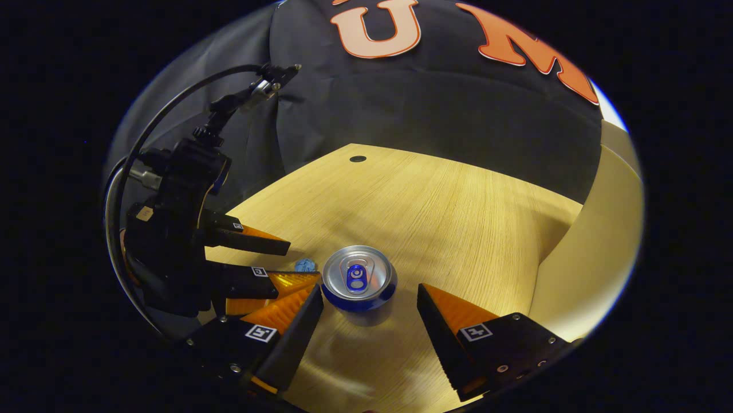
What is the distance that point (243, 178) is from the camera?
55.3cm

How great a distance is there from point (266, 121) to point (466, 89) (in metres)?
0.60

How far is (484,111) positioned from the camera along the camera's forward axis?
1.116 ft

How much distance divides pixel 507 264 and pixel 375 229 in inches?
10.45

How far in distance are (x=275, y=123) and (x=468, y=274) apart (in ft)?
2.22

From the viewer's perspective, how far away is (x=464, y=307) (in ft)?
0.31

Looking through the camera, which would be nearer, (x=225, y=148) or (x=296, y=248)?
(x=296, y=248)

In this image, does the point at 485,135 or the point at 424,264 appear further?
the point at 485,135

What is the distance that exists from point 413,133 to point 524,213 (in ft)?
1.35

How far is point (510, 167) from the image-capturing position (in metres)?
0.41

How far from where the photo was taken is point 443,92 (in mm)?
365

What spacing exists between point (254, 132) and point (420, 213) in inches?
22.79

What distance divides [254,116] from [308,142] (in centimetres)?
22.3

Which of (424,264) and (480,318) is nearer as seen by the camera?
(480,318)

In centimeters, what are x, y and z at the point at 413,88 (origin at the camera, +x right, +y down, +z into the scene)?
(12.9, -39.4, 39.8)

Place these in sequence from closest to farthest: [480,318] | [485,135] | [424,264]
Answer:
[480,318] → [424,264] → [485,135]

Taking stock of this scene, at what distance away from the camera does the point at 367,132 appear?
1.740ft

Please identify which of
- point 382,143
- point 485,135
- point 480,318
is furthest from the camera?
point 382,143

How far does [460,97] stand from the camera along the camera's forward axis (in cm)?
34.9

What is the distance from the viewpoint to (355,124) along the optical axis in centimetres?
51.8

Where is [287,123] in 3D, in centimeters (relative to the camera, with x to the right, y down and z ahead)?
(-25.6, -31.8, 48.5)

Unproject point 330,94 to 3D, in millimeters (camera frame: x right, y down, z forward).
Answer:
(-112, -396, 439)

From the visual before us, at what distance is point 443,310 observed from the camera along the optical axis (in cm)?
9.5
